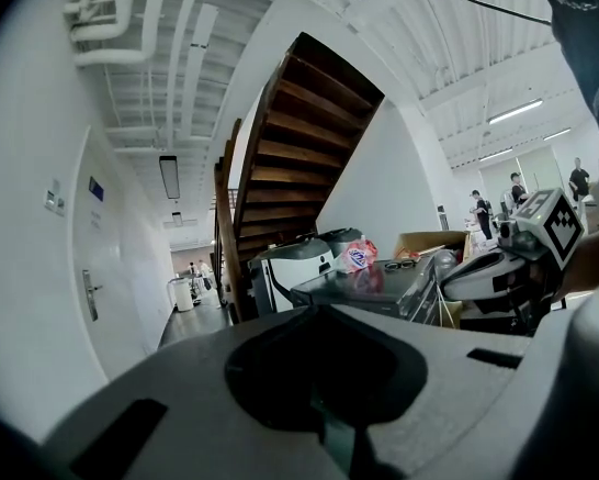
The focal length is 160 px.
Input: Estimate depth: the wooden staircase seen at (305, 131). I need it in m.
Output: Approx. 1.399 m.
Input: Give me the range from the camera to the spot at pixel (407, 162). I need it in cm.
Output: Approx. 145.5 cm.
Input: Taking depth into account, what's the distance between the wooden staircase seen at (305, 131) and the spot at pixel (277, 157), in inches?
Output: Approx. 14.9 in.
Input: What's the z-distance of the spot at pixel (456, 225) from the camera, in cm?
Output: Approx. 172.9 cm.
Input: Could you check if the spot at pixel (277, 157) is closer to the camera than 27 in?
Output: No.
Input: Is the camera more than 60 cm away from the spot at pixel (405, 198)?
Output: Yes.
